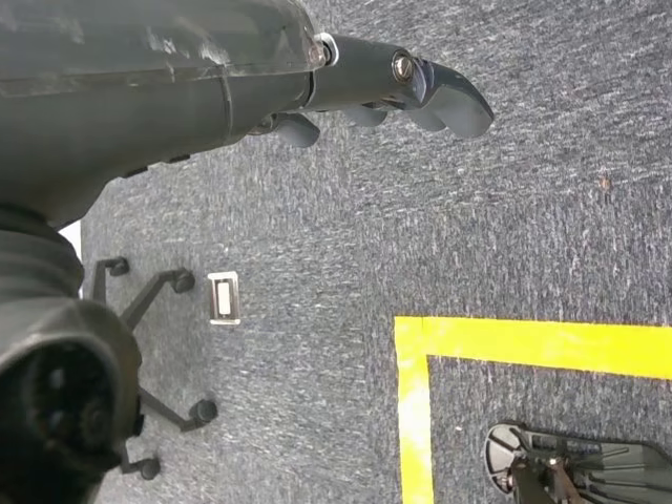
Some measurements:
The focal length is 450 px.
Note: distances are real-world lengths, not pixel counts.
distance from point (502,191) to point (477,177) is roughly 1.7in
Measured from the camera, point (502,191) is 23.3in away.
Relative to the camera, point (431,294) sits at a depth of 26.4in.
The camera is separated from point (477,177) by 24.3in.
Depth-wise, of point (298,166) and point (611,480), the nearer is point (611,480).
Point (425,253) sits 26.6in from the camera.
The camera is separated from point (234,182) by 39.1in.
Point (425,253) lies at a distance from point (611,480) of about 14.3in.
